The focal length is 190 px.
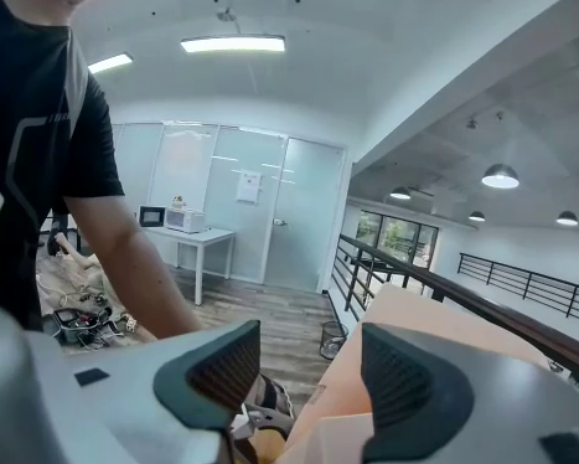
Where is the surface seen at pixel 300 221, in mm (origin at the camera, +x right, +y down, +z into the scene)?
(168, -160, 2849)

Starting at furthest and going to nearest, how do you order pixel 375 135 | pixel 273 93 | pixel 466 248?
1. pixel 466 248
2. pixel 273 93
3. pixel 375 135

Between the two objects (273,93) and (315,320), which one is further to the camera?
(273,93)

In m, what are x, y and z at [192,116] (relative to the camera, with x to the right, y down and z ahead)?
(-1.638, -1.891, 2.677)

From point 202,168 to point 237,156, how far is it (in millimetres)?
589

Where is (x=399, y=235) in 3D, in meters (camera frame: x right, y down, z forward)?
(4.017, 0.123, 6.120)

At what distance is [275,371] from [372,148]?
8.009 feet

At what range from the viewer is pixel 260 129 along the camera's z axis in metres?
2.67

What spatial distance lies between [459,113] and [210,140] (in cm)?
410.3

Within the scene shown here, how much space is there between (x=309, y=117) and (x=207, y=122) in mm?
1624

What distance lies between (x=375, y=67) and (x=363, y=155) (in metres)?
1.28

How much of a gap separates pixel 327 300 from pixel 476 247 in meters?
6.44

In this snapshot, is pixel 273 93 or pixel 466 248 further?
pixel 466 248

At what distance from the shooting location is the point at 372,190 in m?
5.16

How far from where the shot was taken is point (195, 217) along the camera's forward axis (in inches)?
85.24

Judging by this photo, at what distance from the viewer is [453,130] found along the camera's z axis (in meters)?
2.48

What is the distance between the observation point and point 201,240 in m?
1.91

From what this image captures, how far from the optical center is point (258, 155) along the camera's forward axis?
273.8 centimetres

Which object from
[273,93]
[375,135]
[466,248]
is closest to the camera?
[375,135]

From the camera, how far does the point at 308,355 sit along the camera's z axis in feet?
4.78

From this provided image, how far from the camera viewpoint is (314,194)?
279.0cm

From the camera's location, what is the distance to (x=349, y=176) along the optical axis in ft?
8.74

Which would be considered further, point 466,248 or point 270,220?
point 466,248
